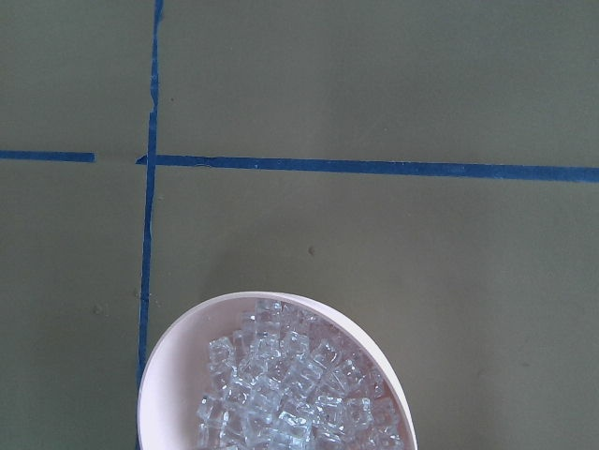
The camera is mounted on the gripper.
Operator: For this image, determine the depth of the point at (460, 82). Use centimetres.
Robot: 32.7 centimetres
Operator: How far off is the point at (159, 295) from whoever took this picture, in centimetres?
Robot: 42.8 centimetres
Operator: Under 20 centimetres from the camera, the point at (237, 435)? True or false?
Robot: false
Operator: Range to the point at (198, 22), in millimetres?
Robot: 402 millimetres
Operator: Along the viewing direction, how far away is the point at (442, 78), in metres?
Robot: 0.331 metres
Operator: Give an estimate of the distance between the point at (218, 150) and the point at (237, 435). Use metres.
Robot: 0.244 metres
